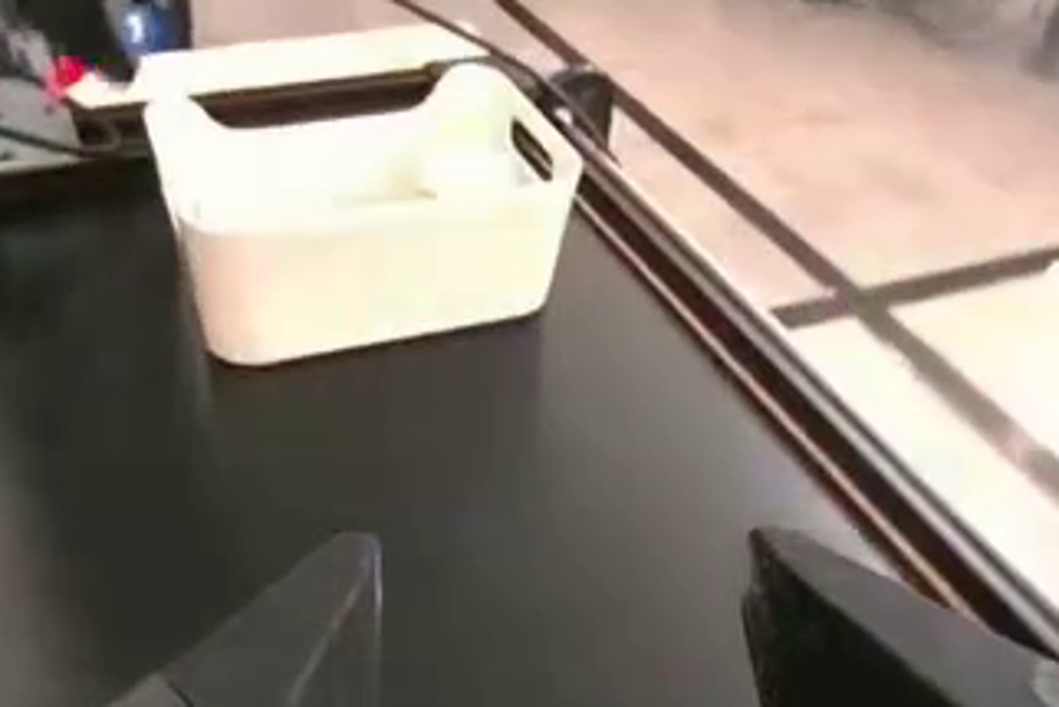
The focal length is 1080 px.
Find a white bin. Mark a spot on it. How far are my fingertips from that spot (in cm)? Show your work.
Where the fingertips would meet: at (585, 590), depth ≈ 10.9 cm
White bin: at (369, 228), depth ≈ 47.9 cm
Forward = object depth - fingertip depth = 47.9 - 10.9 = 37.0 cm
Right of the fingertips ≈ -6.0 cm
Down from the fingertips ≈ -9.8 cm
Straight-line distance = √(forward² + right² + down²) = √(37.0² + (-6.0)² + (-9.8)²) = 38.7 cm
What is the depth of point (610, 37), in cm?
310.0
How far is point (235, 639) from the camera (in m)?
0.08
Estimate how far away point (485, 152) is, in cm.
55.3
